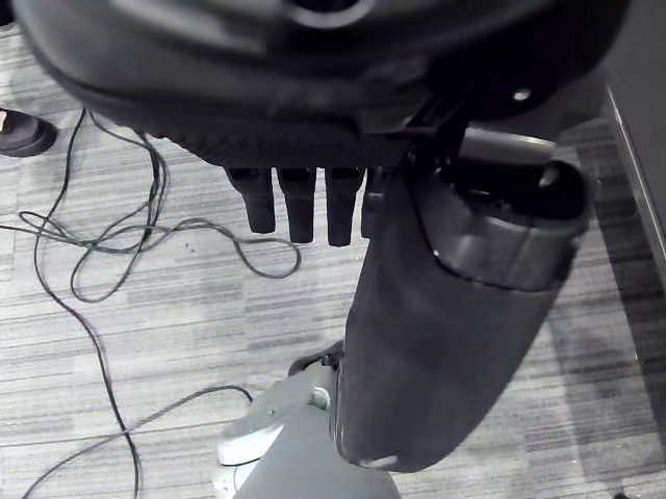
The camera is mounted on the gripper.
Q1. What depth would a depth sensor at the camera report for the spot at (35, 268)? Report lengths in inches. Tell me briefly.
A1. 26.2 in, roughly.

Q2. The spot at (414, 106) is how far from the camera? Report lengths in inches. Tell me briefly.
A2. Roughly 2.1 in from the viewpoint.

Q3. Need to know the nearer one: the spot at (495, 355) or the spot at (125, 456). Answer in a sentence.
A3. The spot at (495, 355) is the nearer one.

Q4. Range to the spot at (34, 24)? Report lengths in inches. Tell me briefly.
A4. Roughly 1.6 in.

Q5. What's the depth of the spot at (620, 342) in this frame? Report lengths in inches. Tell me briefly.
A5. Close to 23.1 in.

